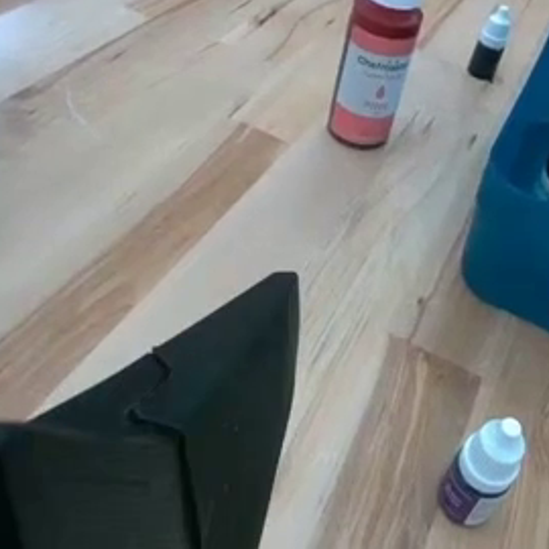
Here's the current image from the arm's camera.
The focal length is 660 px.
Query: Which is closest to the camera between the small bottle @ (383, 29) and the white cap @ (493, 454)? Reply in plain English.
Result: Out of the small bottle @ (383, 29) and the white cap @ (493, 454), closest to the camera is the white cap.
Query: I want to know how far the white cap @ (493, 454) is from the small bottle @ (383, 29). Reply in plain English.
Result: The real-world distance between the white cap @ (493, 454) and the small bottle @ (383, 29) is approximately 0.195m.
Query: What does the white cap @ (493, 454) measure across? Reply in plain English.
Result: The width across the white cap @ (493, 454) works out to 0.020m.
